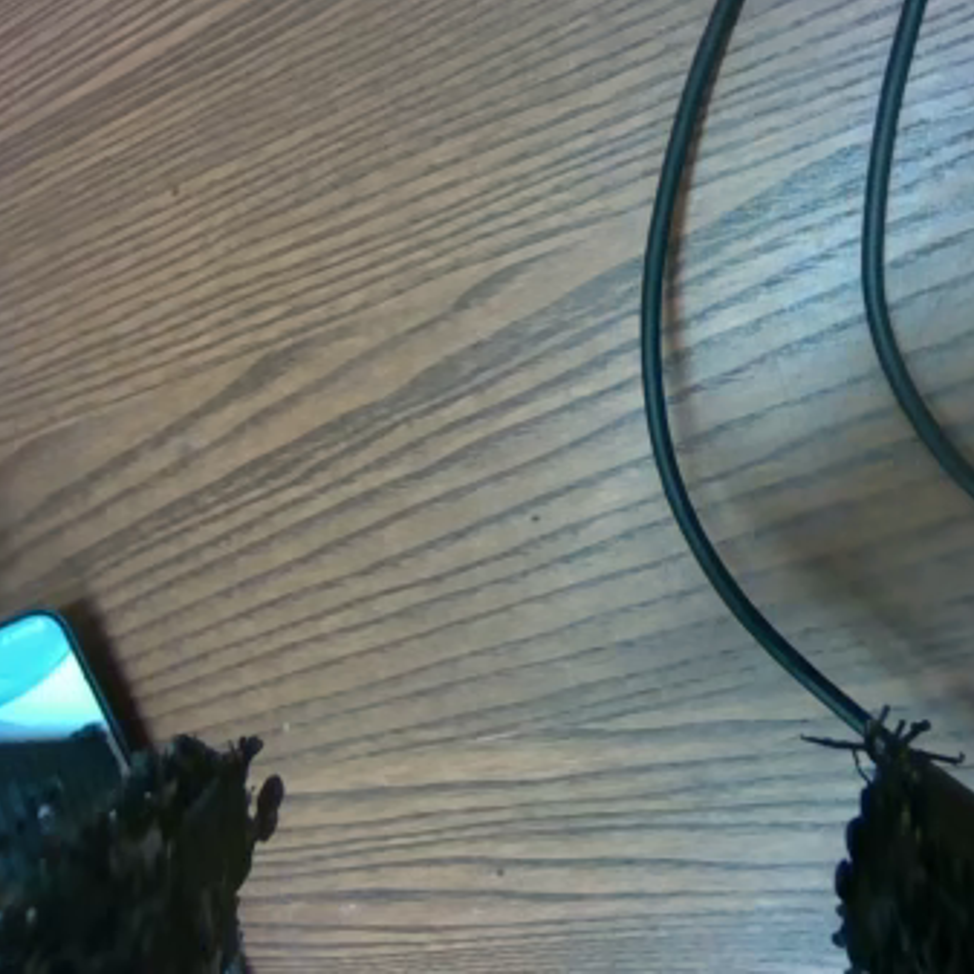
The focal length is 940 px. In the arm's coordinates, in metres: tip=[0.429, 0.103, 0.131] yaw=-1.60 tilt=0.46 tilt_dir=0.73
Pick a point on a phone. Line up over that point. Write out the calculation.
Phone: at (7, 689)
Spot straight below the gripper: (752, 540)
Gap right in the image ≈ -0.232 m
Gap up in the image ≈ -0.064 m
Image right, in the arm's axes = (cos(yaw), sin(yaw)) = (cos(-1.60), sin(-1.60)) = (-0.029, -1.000)
Image up, in the arm's axes = (-sin(yaw), cos(yaw)) = (1.000, -0.029)
Move = gap right · image right + gap up · image up = -0.232 · (-0.029, -1.000) + (-0.064) · (1.000, -0.029) = (-0.057, 0.234) m
Goal = tip + move = (0.429, 0.103) + (-0.057, 0.234) = (0.372, 0.337) m
Distance to move = √((-0.057)² + 0.234²) = 0.241 m
Lined up before the move (within 0.02 m)? 0.241 ≥ 0.02, so no
